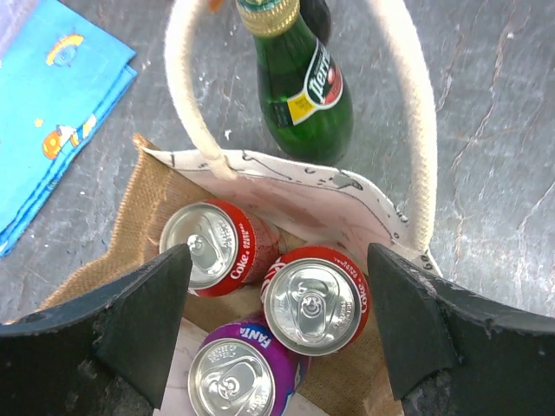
The z-distance from the camera to the purple Fanta can at (x=243, y=378) is 7 inches.
Measured from the camera, the bag at (x=295, y=186) is 8 inches away.
The distance from the camera to the point at (x=290, y=72) is 7 inches.
The point at (x=466, y=377) lies at roughly 3 inches from the camera.
Behind the point at (x=23, y=355), at a greater camera distance, sits the point at (x=224, y=349), by 6 inches.
Of the point at (x=47, y=394) and the point at (x=238, y=281), the one with the larger depth is the point at (x=238, y=281).
